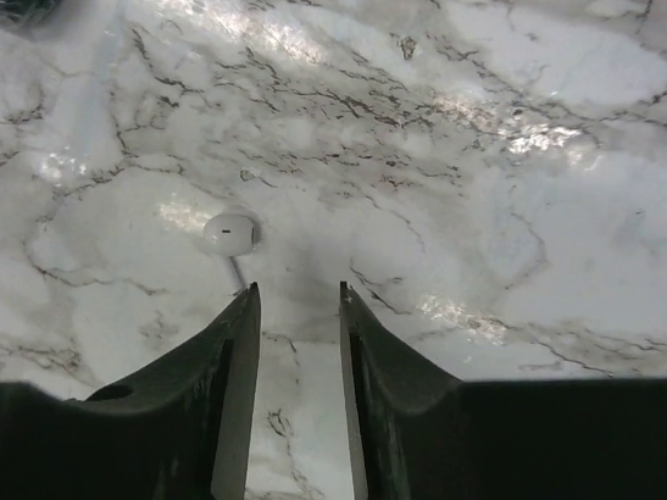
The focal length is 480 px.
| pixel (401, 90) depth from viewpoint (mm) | 161 |
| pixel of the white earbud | (229, 232) |
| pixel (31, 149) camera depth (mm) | 172 |
